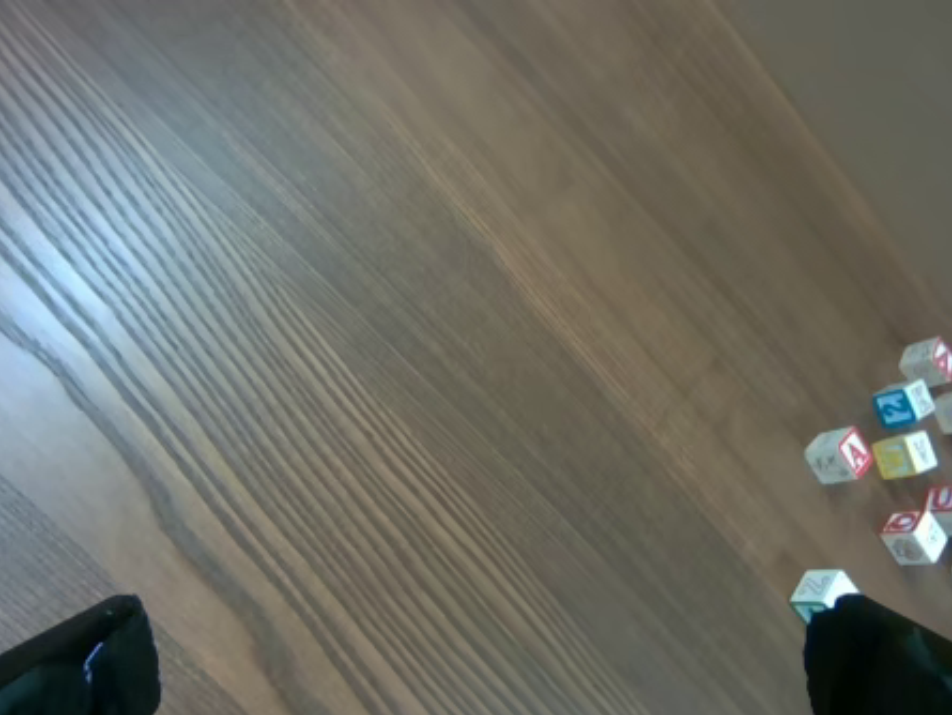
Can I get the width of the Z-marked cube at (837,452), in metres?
Roughly 0.039 m

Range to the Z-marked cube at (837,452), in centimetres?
Roughly 50.1 cm

